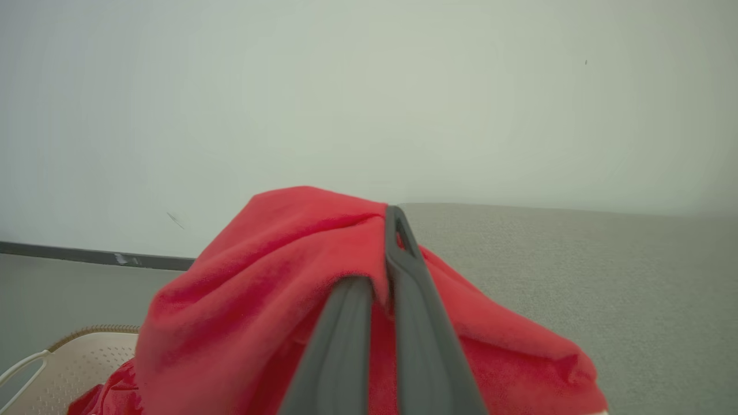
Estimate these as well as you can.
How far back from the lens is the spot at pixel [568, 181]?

54.6 cm.

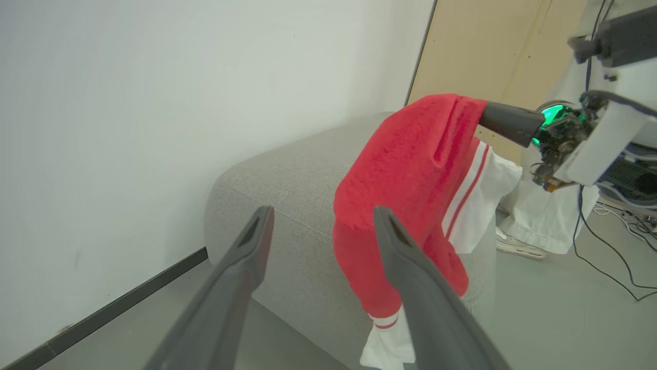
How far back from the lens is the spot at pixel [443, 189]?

19.7 cm.

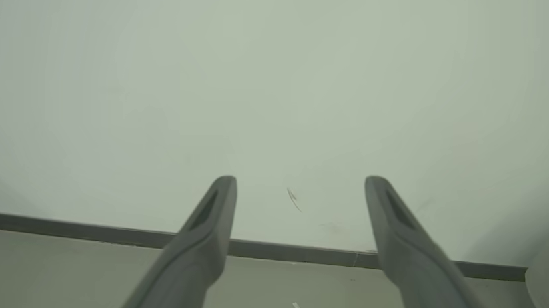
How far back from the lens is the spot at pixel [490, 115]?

51.4 cm.

